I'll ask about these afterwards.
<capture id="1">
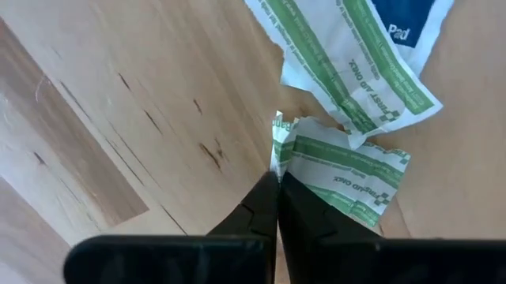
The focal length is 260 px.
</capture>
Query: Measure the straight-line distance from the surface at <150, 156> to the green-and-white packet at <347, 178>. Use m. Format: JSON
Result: {"estimate_m": 0.083}
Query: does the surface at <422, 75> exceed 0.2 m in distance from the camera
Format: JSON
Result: {"estimate": false}
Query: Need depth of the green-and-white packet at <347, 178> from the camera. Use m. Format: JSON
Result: {"estimate_m": 0.110}
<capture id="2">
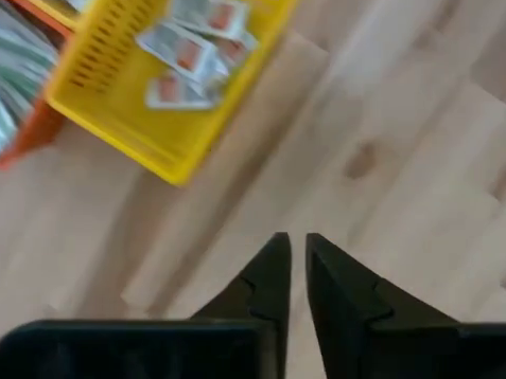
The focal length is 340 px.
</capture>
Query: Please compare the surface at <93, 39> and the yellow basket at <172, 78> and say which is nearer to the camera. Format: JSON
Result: {"estimate": "surface at <93, 39>"}
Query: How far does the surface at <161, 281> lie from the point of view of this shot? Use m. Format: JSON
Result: {"estimate_m": 0.317}
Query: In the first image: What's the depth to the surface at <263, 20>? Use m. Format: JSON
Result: {"estimate_m": 0.087}
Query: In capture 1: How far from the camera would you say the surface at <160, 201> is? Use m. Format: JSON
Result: {"estimate_m": 0.111}
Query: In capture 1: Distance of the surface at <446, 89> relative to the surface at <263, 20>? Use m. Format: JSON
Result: {"estimate_m": 0.076}
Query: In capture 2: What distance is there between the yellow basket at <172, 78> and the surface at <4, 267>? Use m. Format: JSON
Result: {"estimate_m": 0.241}
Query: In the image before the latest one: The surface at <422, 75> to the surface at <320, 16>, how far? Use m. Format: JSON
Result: {"estimate_m": 0.046}
